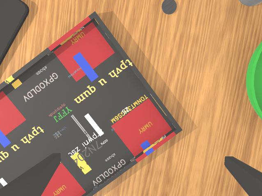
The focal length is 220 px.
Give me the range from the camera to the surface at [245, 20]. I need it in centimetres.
28.7 cm
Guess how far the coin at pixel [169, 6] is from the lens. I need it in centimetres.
27.9 cm
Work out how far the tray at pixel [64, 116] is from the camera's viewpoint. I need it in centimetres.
28.7 cm
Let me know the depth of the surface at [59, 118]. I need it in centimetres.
28.7 cm
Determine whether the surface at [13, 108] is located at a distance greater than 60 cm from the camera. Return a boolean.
false
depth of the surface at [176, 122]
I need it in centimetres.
28.4 cm
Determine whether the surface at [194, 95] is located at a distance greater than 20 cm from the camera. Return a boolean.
true
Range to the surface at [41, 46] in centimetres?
27.9 cm
